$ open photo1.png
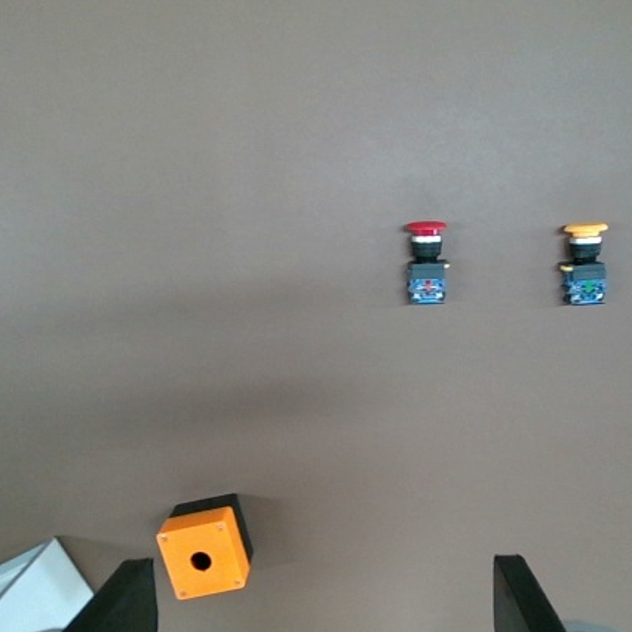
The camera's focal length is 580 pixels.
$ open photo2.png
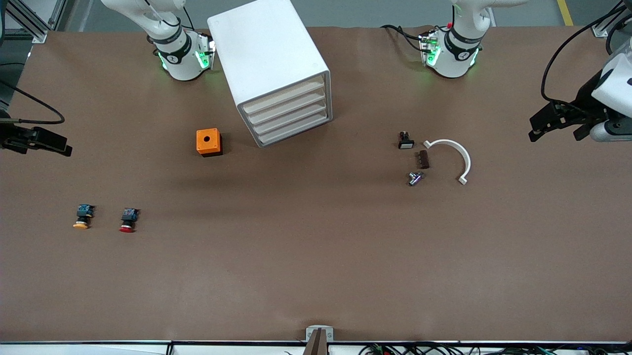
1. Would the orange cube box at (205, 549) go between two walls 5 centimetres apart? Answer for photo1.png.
No.
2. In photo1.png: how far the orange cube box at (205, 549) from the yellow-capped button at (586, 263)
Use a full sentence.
The straight-line distance between the orange cube box at (205, 549) and the yellow-capped button at (586, 263) is 46.8 centimetres.
